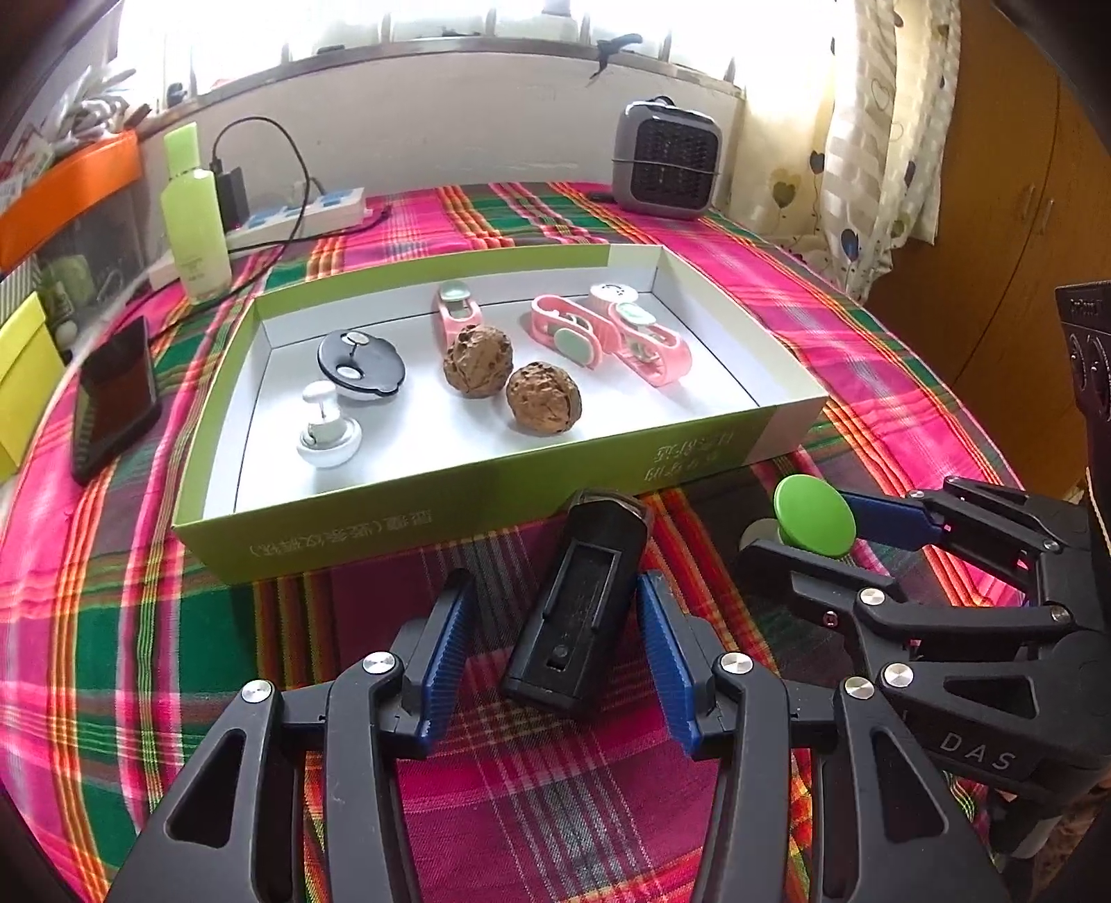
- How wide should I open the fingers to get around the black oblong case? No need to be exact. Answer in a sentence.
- The width of the black oblong case is 1 in.
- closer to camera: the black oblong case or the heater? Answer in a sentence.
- In the comparison between the black oblong case and the heater, the closer to the camera is the black oblong case.
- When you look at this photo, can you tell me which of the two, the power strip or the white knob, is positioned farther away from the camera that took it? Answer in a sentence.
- Of the power strip and the white knob, the camera is farther from the power strip.
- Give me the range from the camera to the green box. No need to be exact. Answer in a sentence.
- Relative to the camera, the green box sits at a depth of 5 in.
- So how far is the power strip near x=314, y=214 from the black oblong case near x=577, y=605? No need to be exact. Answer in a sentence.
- The vector from the power strip to the black oblong case has a length of 16 in.
